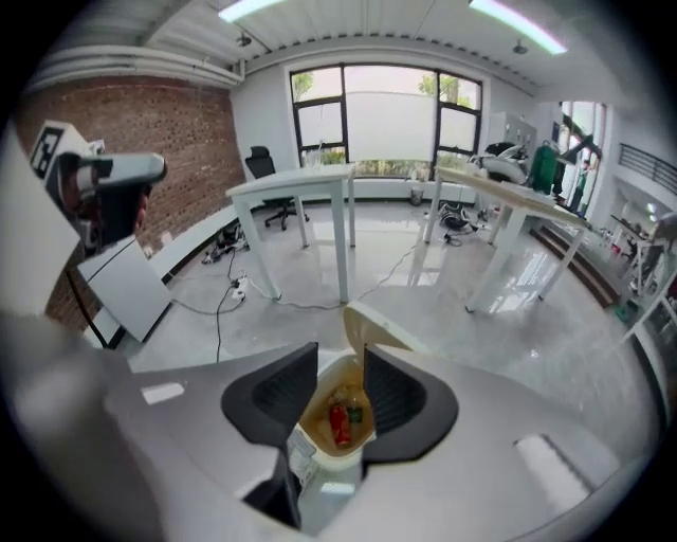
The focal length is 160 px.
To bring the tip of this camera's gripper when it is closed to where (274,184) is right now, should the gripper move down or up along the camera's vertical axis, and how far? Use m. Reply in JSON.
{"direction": "up", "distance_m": 0.387}

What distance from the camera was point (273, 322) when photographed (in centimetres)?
90.3

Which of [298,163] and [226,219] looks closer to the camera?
[226,219]

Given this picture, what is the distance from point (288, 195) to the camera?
0.618 m

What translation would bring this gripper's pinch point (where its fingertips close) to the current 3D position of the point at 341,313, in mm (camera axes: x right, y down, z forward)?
(-9, 237, 827)

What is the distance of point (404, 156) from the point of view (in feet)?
8.095

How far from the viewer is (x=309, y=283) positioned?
116.6 cm

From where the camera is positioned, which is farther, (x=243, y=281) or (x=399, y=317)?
(x=243, y=281)

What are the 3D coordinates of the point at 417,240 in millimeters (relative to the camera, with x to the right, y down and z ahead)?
(773, -261, 1579)

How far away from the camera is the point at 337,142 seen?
2.426 meters

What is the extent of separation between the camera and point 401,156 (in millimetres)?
2472

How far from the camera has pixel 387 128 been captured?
2.210 meters

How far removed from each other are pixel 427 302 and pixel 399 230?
106.5cm

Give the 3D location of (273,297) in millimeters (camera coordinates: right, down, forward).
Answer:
(-490, 225, 1045)

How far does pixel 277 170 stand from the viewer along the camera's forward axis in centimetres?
260.6

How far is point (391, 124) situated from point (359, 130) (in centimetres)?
58.5

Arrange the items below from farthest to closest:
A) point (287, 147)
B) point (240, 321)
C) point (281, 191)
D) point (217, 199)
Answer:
point (287, 147) > point (217, 199) > point (240, 321) > point (281, 191)

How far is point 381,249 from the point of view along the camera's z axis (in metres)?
1.491

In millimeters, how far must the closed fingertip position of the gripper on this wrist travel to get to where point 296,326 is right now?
869

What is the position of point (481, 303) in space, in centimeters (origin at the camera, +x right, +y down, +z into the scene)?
(93.6, 25.6, 86.8)

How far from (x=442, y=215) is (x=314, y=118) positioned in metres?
2.653

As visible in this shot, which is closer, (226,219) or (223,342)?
(223,342)

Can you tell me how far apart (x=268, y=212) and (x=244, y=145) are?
1394mm

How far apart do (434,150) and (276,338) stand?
3.524 meters

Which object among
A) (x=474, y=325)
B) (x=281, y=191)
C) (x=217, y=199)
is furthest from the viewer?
(x=217, y=199)

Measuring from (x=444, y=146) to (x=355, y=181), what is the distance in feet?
5.962

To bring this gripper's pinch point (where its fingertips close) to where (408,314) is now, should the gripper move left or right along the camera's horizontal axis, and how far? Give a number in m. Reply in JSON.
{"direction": "right", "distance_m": 0.400}
